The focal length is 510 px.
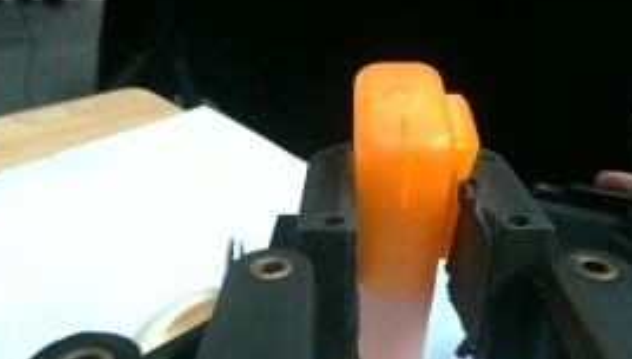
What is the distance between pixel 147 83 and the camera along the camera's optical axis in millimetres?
1486

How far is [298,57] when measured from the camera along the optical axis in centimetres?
126.3

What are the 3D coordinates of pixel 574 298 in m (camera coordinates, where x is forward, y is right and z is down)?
(0.060, 0.032, 0.015)

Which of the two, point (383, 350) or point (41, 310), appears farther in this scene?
point (41, 310)

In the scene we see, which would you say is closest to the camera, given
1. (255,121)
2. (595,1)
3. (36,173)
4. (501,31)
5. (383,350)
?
(383,350)

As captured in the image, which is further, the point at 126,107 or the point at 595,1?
the point at 595,1

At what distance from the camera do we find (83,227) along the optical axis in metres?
0.388

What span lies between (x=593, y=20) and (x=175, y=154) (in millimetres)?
816

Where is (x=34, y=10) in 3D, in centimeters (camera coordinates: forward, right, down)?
(220.8, -117.4, -70.6)

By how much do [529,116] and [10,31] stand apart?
189.6 centimetres

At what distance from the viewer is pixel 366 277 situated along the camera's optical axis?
102 mm

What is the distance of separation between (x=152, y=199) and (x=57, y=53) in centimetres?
178.9

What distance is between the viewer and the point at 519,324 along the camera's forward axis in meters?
0.076

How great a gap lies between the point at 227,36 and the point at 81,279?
111.9 centimetres

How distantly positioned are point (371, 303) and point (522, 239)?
44mm

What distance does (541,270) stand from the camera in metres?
0.072

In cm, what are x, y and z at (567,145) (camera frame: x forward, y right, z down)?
(98.2, 50.0, -6.8)

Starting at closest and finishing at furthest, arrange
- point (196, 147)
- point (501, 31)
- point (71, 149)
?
point (71, 149), point (196, 147), point (501, 31)

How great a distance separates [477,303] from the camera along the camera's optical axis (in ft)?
0.261

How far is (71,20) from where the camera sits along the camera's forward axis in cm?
225.5

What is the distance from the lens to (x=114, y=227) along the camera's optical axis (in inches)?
15.65

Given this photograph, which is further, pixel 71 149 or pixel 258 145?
pixel 258 145

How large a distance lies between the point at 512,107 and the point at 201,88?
861 mm
